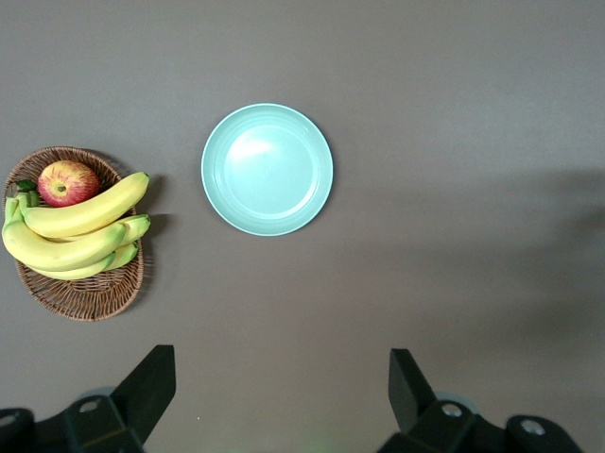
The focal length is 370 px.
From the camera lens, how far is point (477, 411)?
2.147 feet

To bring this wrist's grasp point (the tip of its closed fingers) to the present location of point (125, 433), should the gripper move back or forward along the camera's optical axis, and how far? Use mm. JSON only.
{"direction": "back", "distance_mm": 76}

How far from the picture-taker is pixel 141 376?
124 mm

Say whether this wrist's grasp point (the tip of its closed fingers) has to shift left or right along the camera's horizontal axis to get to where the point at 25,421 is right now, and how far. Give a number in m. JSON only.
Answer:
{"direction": "left", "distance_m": 0.065}

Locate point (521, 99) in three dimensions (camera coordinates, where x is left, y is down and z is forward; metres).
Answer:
(-0.326, -0.198, 0.548)

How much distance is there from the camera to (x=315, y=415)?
0.66m

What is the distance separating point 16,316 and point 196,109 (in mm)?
478

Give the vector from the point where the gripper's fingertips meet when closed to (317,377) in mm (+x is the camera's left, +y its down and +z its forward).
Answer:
(-31, 199, 482)

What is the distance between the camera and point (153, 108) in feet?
1.82

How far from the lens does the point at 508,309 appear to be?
0.61 metres

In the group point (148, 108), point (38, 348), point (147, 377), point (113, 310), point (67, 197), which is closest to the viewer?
point (147, 377)

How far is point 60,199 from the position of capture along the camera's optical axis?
1.687 feet

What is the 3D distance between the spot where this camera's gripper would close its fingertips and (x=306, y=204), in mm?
422

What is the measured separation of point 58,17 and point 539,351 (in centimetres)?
93.3

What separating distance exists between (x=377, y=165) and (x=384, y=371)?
1.172 ft

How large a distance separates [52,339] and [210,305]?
29.1cm

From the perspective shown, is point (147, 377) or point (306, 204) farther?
point (306, 204)

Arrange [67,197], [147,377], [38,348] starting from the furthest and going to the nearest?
[38,348], [67,197], [147,377]

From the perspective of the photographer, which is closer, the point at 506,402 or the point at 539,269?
the point at 539,269

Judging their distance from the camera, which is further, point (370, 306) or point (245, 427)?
point (245, 427)

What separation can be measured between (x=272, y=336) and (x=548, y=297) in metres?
0.47

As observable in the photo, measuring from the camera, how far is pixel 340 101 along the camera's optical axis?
0.55 meters

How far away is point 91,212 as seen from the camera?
1.661ft

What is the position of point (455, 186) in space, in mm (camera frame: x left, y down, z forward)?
(-236, -70, 575)

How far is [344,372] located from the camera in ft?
2.11

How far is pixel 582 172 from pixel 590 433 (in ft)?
1.56

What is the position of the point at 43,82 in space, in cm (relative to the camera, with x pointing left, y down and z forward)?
(39.6, -22.4, 54.9)
